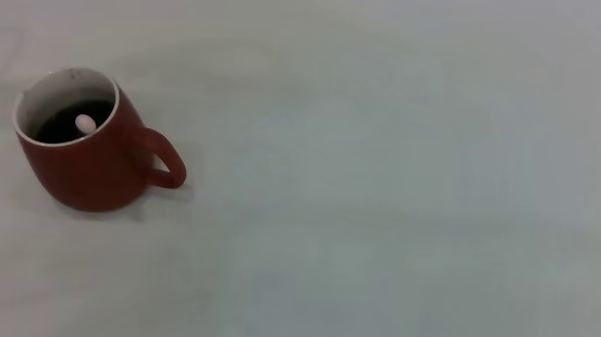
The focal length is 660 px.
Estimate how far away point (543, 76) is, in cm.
65.1
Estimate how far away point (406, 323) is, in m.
0.52
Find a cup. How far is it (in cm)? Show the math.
Pixel: (93, 163)
Opposite edges: (46, 189), (135, 108)
Size in the image = sqrt((135 - 46)**2 + (189 - 108)**2) = 120 px
True size ~ 10.2 cm
Depth = focal length * true size / size in the image = 660 * 10.2 / 120 = 56.1 cm
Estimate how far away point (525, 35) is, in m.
0.68
